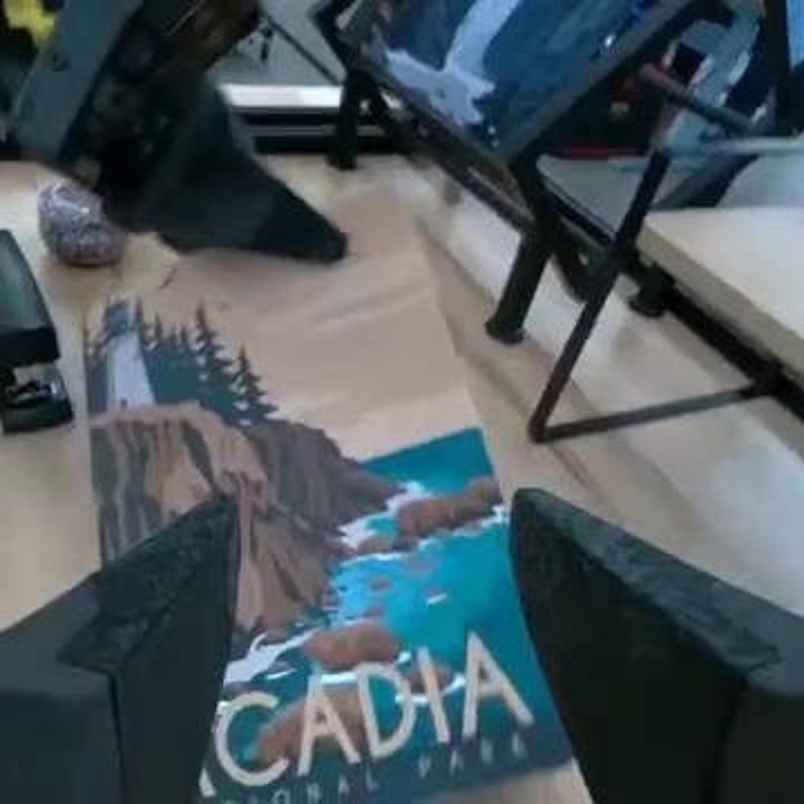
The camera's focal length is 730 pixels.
Q: To centre the black stapler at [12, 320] in the next shot, should the wrist yaw left or right?
1: left
2: right
A: 1
Q: A person stands in front of the camera, facing it. Which of their hands, right or left, is farther from the black stapler?
1: left
2: right
A: 1
